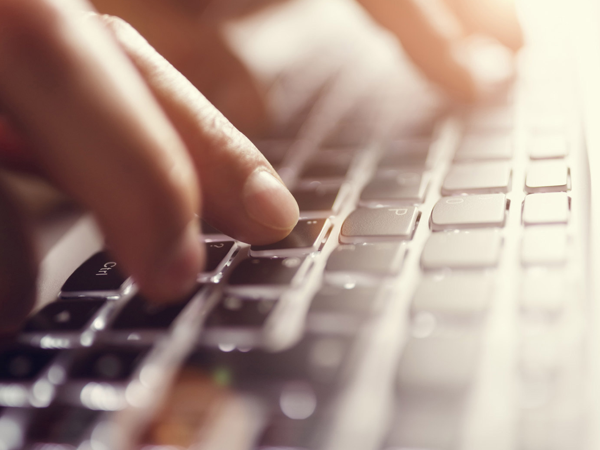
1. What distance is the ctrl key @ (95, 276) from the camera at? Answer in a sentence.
It's roughly 18.7 centimeters from the lens.
